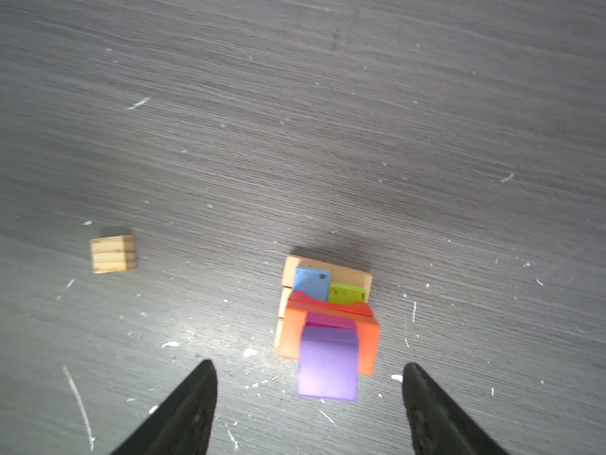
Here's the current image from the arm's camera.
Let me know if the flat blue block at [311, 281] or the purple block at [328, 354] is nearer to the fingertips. purple block
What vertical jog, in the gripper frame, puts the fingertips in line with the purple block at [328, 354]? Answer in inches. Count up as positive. -1.1
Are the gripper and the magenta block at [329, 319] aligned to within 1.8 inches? Yes.
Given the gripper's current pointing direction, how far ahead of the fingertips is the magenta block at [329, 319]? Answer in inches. 1.9
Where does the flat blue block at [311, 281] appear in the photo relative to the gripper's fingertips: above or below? Above.
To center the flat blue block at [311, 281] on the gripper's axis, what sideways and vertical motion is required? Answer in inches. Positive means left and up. [-0.1, -1.5]
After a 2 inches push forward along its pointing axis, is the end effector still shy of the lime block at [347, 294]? Yes.
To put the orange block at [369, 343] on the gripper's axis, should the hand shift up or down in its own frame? down
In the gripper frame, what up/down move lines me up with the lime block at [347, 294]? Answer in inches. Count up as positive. -1.8
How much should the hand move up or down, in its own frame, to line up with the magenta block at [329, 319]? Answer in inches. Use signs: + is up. -1.0
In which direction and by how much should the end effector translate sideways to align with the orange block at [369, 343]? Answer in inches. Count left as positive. -1.5
